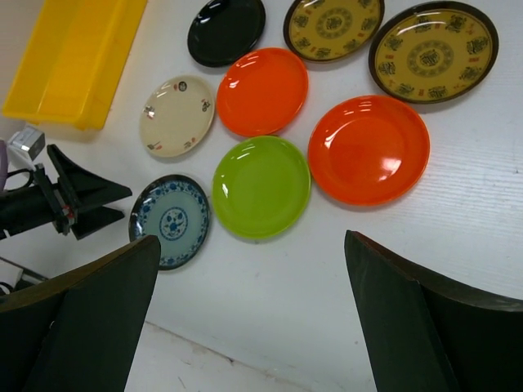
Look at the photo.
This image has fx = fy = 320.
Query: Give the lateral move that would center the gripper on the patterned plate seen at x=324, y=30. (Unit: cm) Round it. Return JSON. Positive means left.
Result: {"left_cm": -10}
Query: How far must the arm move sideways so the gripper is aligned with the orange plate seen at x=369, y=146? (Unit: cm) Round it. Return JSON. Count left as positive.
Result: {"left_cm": -15}
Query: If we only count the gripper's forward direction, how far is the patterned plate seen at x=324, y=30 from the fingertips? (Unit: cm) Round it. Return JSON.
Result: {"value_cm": 43}
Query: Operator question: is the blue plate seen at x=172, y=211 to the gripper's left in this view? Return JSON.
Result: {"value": true}
